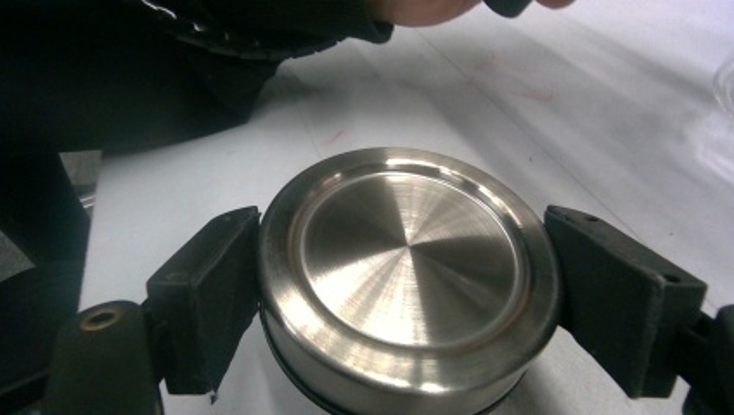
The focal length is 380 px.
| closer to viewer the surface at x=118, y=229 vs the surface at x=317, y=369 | the surface at x=317, y=369 |
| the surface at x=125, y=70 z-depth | 17.5 cm |
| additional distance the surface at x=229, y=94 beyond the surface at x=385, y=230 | 10.3 cm |
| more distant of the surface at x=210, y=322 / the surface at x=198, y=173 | the surface at x=198, y=173 |
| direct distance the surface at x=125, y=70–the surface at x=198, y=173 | 5.8 cm |
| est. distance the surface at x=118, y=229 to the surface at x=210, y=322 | 12.8 cm |
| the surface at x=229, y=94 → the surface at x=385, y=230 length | 14.0 cm |
